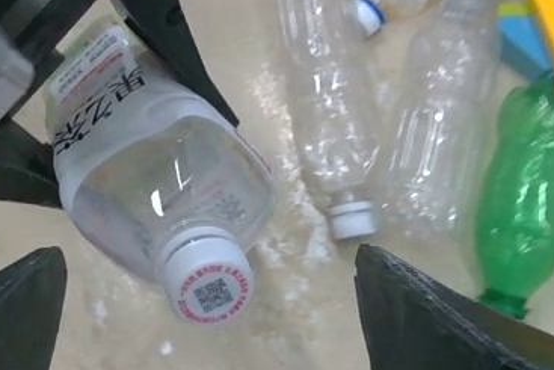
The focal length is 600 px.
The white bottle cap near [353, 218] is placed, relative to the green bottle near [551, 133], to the left in this shot.
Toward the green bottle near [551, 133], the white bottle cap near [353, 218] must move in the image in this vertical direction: up.
